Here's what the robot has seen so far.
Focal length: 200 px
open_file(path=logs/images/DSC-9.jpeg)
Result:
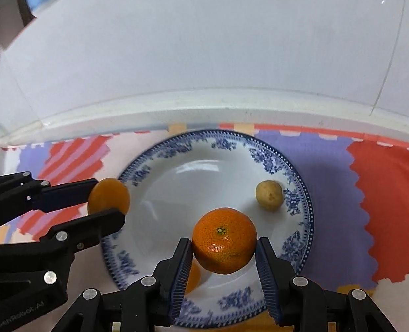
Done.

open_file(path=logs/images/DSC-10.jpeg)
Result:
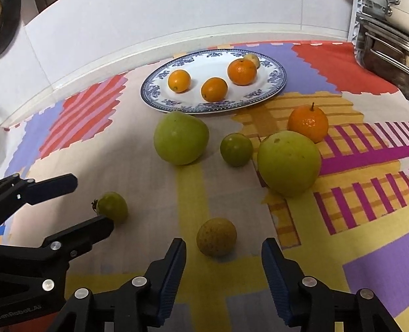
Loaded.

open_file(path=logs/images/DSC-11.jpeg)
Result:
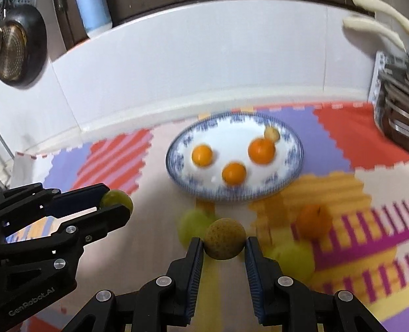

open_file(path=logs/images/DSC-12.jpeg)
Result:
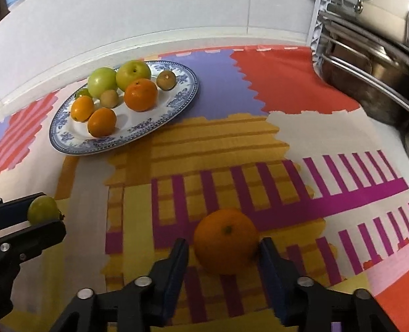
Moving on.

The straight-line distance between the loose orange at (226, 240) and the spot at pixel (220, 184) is 0.07 metres.
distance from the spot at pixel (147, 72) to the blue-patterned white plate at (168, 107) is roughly 0.07 metres
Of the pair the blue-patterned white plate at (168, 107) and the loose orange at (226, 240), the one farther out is the blue-patterned white plate.
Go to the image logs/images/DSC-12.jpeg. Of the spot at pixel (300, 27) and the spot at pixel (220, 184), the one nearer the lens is the spot at pixel (220, 184).
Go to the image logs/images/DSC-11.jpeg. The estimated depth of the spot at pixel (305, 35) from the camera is 0.30 metres.
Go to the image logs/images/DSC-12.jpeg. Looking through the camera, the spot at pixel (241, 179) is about 0.17 metres away.
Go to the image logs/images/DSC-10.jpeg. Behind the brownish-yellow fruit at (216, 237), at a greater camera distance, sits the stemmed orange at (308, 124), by 0.05 metres.
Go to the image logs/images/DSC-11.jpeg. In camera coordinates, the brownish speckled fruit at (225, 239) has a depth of 0.11 metres.
